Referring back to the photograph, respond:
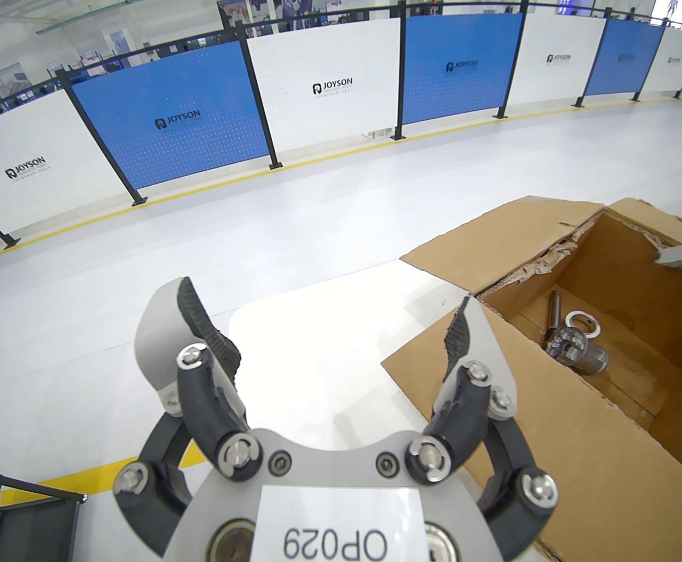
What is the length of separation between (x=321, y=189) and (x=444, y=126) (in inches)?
79.83

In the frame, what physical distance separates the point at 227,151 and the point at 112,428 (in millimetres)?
2404

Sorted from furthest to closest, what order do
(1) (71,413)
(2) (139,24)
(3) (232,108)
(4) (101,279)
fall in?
(2) (139,24) → (3) (232,108) → (4) (101,279) → (1) (71,413)

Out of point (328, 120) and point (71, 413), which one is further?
point (328, 120)

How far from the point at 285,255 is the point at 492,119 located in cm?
340.5

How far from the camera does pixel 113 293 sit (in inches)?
61.10

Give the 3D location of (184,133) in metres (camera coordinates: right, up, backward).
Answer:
(-1.323, 1.396, -2.232)

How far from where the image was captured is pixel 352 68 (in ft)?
7.537

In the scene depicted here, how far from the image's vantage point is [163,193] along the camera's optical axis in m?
2.541

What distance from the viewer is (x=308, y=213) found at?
1981 mm

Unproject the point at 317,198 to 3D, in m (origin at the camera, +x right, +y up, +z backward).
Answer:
(-0.111, 0.739, -2.125)

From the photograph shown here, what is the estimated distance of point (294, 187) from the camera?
2.323 meters

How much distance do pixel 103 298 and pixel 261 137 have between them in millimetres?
1951

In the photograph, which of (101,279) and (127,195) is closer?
(101,279)

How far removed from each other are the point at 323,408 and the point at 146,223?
2362 mm

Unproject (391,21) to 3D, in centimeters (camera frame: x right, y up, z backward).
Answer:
(54.6, 237.6, -212.0)

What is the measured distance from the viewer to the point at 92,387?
1081 mm

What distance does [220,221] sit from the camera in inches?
80.06

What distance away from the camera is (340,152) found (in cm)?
282.1

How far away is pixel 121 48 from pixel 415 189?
6.678m

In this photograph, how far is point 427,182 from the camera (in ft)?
7.058

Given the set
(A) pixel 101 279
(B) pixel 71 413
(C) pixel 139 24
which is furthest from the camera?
(C) pixel 139 24

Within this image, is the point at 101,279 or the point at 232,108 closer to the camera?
the point at 101,279
